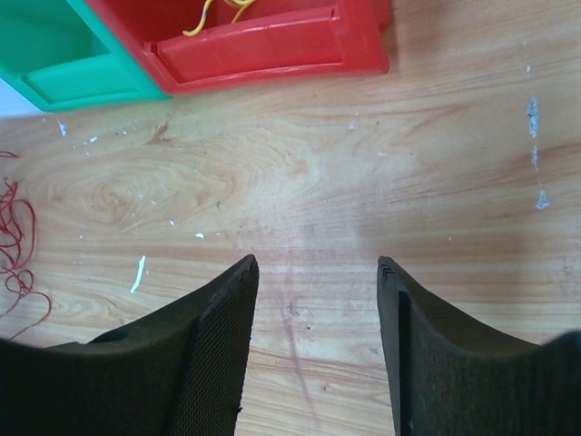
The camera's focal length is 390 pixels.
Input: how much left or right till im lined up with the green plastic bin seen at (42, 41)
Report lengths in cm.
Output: 18.0 centimeters to the left.
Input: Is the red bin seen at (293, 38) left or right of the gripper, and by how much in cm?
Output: 1.0 centimeters to the left.
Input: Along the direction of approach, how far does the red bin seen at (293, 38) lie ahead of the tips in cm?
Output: 6.8 centimeters.
